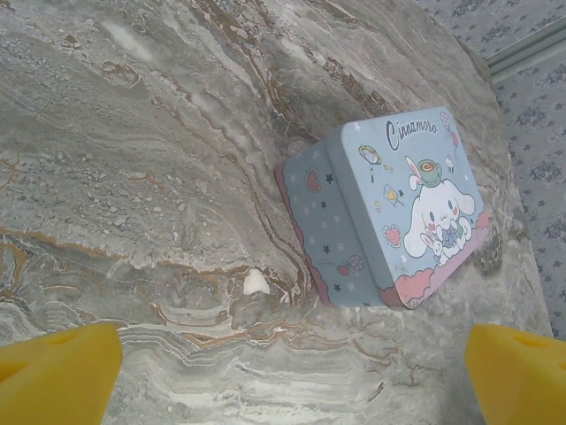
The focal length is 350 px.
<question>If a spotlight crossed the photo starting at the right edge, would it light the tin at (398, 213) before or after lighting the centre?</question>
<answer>before</answer>
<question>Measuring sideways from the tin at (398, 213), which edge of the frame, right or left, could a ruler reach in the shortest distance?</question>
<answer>right</answer>
